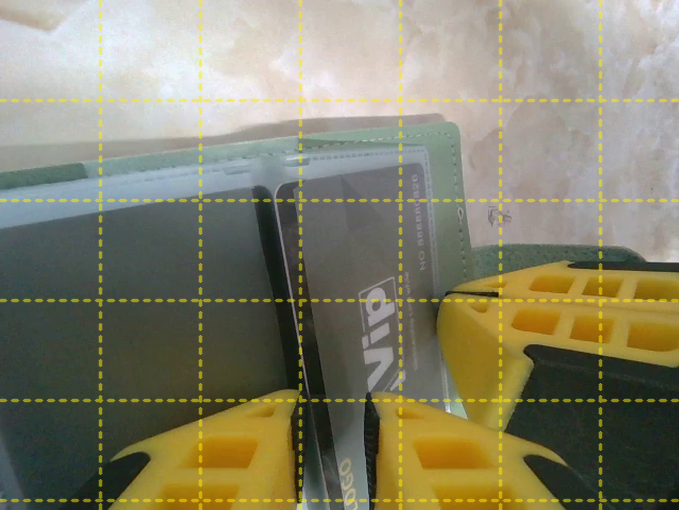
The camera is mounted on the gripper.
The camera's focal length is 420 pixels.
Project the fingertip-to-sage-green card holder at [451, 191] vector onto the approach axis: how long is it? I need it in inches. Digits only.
2.3
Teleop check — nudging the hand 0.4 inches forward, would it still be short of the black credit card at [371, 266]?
yes
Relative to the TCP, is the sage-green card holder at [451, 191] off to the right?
yes
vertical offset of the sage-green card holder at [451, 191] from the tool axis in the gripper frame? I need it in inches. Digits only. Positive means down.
-1.3
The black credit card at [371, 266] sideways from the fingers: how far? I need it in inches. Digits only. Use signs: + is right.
+0.4
